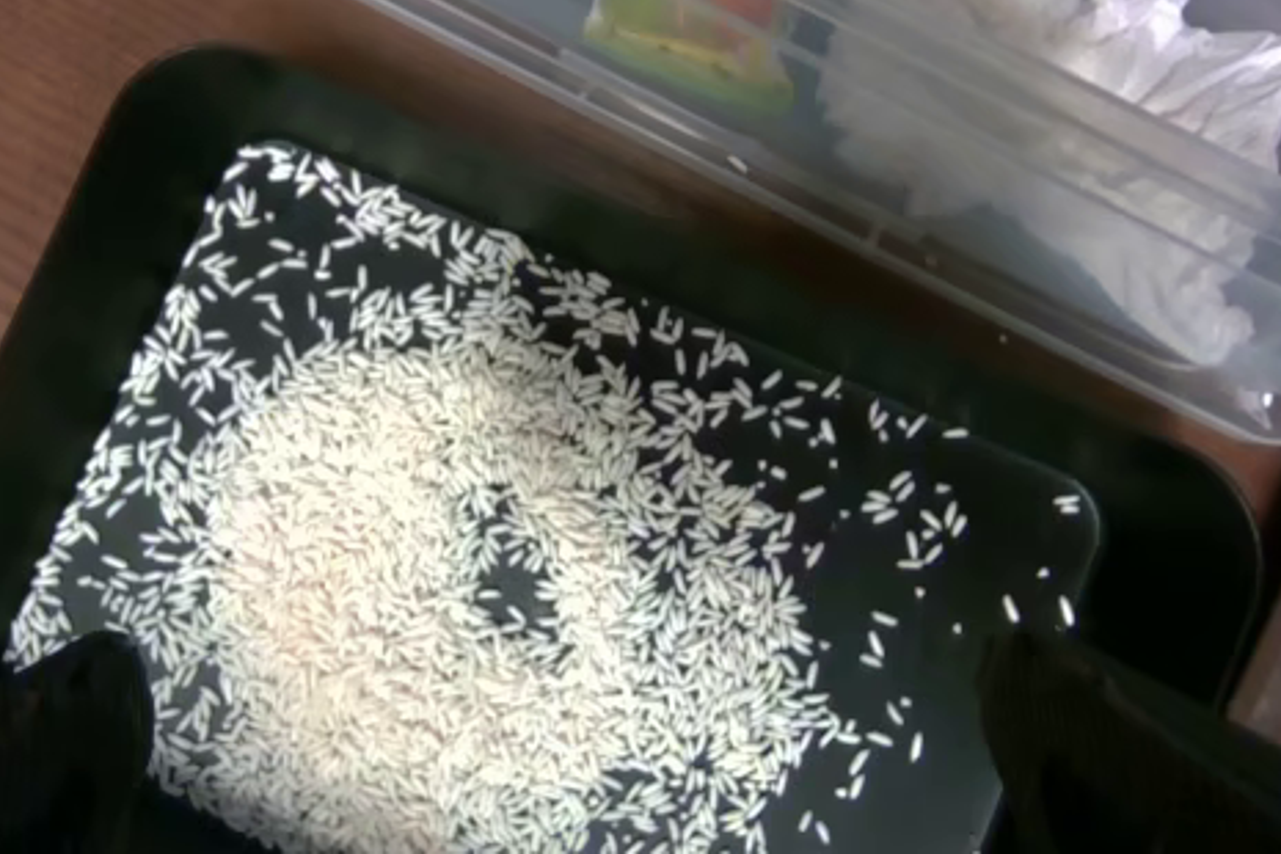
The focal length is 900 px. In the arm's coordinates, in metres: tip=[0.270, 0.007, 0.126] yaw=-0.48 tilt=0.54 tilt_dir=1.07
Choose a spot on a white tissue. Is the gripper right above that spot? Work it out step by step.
White tissue: at (1216, 81)
Going straight down, the gripper lands at: (544, 538)
Offset right in the image: about 0.151 m
Offset up in the image: about 0.107 m
Image right, in the arm's axes = (cos(yaw), sin(yaw)) = (cos(-0.48), sin(-0.48)) = (0.887, -0.462)
Image up, in the arm's axes = (-sin(yaw), cos(yaw)) = (0.462, 0.887)
Move = offset right * image right + offset up * image up = 0.151 * (0.887, -0.462) + 0.107 * (0.462, 0.887) = (0.183, 0.025) m
Target = tip + move = (0.270, 0.007) + (0.183, 0.025) = (0.453, 0.032) m
Length of the move = sqrt(0.183^2 + 0.025^2) = 0.185 m
Lined up (within 0.02 m)? 0.185 >= 0.02, so no
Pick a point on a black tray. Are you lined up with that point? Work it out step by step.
Black tray: at (216, 97)
Going straight down, the gripper lands at: (544, 538)
Offset right in the image: about -0.080 m
Offset up in the image: about 0.107 m
Image right, in the arm's axes = (cos(yaw), sin(yaw)) = (cos(-0.48), sin(-0.48)) = (0.887, -0.462)
Image up, in the arm's axes = (-sin(yaw), cos(yaw)) = (0.462, 0.887)
Move = offset right * image right + offset up * image up = -0.080 * (0.887, -0.462) + 0.107 * (0.462, 0.887) = (-0.022, 0.132) m
Target = tip + move = (0.270, 0.007) + (-0.022, 0.132) = (0.248, 0.139) m
Length of the move = sqrt((-0.022)^2 + 0.132^2) = 0.134 m
Lined up (within 0.02 m)? 0.134 >= 0.02, so no
